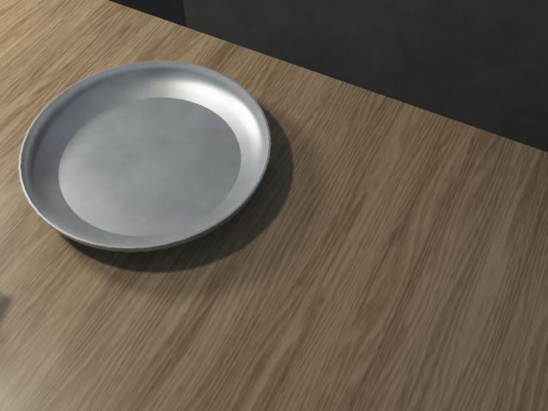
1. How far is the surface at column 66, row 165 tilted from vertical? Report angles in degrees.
90
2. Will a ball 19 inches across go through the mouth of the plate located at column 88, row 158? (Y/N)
N
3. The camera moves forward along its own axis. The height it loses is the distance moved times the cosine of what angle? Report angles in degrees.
37
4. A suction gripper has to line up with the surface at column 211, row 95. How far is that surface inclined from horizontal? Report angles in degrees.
28
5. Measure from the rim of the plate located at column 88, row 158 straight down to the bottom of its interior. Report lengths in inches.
1
